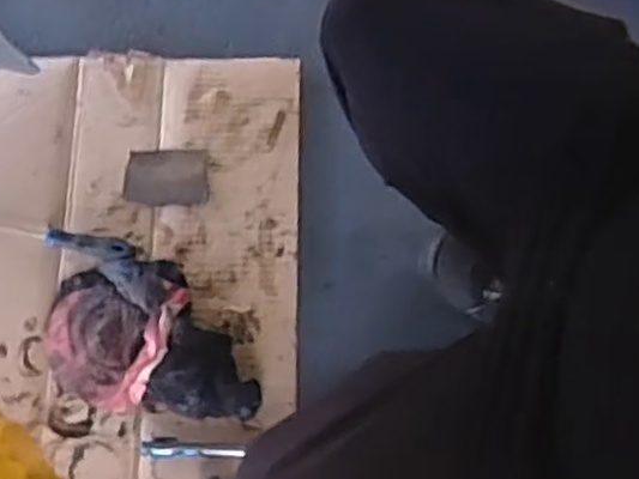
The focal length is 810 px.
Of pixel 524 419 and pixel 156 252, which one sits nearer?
pixel 524 419

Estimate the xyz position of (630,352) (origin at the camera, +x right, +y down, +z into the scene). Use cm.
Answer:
(19.7, 7.2, 50.6)

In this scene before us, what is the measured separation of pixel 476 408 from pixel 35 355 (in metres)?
0.562

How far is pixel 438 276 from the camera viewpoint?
91.1 centimetres

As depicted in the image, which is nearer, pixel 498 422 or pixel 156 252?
pixel 498 422

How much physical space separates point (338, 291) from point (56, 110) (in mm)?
403

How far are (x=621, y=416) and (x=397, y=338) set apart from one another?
0.454m

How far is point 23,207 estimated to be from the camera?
959 millimetres

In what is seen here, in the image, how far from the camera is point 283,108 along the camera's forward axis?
1.019 m

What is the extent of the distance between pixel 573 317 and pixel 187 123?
610mm

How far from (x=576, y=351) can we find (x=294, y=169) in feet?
1.755

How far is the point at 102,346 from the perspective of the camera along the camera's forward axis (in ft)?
2.924

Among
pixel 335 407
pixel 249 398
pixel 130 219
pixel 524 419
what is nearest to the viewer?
pixel 524 419

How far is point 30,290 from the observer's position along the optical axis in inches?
36.78

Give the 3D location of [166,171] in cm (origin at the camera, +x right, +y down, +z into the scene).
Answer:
(-17.9, -7.9, 96.5)

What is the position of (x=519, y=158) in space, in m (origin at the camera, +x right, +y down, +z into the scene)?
(0.158, -0.064, 0.636)

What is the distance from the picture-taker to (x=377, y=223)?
999mm

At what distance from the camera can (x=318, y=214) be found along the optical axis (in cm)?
98.8

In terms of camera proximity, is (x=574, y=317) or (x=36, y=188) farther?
(x=36, y=188)

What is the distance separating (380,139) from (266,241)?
0.334m

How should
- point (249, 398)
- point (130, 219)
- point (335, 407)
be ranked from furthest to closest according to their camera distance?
1. point (130, 219)
2. point (249, 398)
3. point (335, 407)

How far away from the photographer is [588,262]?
1.713 ft

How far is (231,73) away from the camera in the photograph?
3.370 ft
